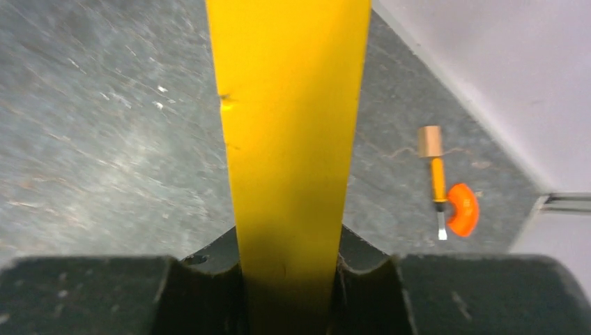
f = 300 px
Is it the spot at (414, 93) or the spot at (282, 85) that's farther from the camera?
the spot at (414, 93)

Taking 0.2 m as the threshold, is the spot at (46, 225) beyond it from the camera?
yes

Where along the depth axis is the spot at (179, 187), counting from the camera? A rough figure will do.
0.43 m

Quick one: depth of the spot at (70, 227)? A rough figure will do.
0.40 m

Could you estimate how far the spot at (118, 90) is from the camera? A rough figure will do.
0.43 m

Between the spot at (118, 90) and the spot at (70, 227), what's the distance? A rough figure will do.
0.20 m

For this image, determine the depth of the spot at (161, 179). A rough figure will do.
0.43 m

